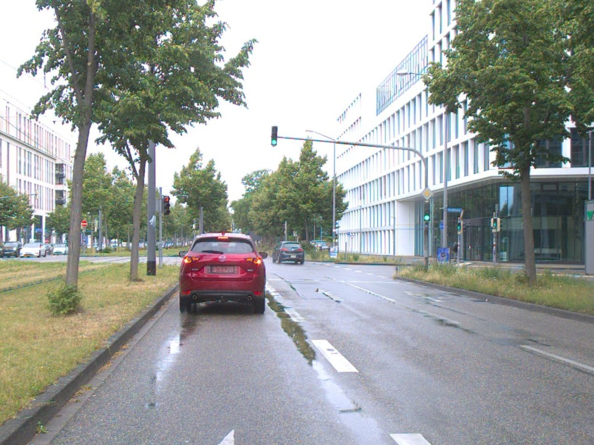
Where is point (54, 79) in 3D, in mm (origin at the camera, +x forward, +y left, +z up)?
(14471, 4567, 2570)

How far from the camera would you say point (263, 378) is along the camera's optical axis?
865 cm

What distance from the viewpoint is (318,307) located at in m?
18.4

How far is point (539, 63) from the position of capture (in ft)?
76.3

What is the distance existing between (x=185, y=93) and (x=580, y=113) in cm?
1128

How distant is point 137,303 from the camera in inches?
625

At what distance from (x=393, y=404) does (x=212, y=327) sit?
675cm

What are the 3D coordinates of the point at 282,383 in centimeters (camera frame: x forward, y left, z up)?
(826, 15, -164)

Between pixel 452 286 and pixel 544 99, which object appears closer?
pixel 544 99

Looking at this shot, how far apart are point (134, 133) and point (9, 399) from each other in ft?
53.2

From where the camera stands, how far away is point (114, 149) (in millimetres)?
24020

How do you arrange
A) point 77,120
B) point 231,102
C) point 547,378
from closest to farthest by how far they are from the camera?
point 547,378 → point 77,120 → point 231,102

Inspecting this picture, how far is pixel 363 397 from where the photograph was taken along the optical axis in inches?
306

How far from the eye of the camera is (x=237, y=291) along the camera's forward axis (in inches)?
618

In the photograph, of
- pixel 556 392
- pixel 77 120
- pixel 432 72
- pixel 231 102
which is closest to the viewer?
pixel 556 392

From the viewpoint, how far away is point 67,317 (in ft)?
43.5

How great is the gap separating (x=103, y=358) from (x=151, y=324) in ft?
15.4

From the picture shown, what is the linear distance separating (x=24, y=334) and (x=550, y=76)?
693 inches

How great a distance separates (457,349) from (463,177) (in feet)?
193

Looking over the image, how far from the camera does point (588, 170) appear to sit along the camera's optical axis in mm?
60602

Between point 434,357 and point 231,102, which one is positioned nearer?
point 434,357

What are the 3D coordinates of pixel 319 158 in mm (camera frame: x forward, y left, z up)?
(79239, -2274, 6144)

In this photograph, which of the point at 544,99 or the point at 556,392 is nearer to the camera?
the point at 556,392
